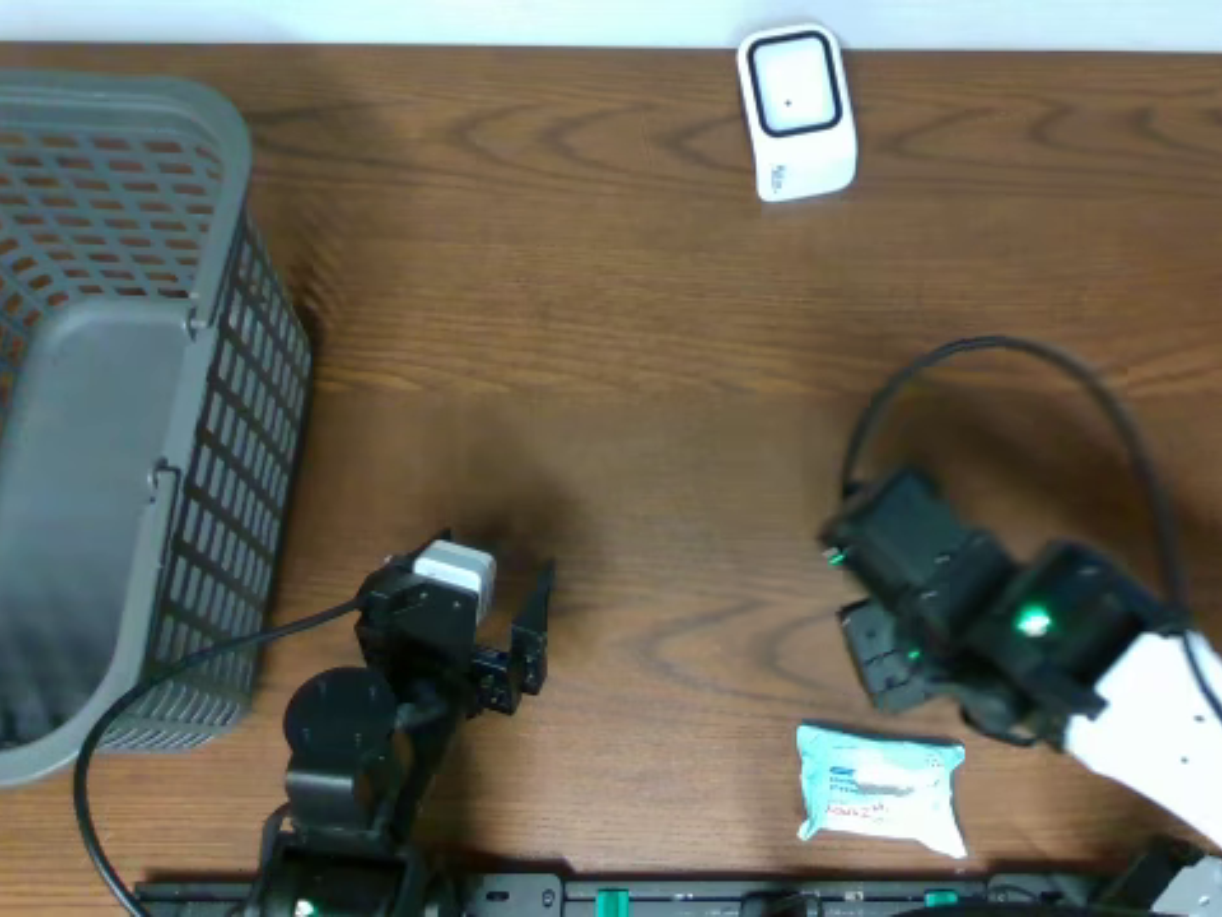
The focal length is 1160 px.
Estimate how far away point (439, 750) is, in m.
0.693
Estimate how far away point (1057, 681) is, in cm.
48.7
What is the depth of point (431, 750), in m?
0.686
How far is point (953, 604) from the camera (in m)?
0.555
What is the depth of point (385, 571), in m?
0.735
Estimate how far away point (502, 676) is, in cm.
71.1
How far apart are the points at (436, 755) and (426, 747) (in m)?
0.010
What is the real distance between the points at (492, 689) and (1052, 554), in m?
0.372
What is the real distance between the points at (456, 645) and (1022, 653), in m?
0.361
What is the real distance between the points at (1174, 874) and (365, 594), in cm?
51.9
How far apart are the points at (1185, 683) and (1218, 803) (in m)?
0.048
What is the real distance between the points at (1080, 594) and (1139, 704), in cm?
5.2
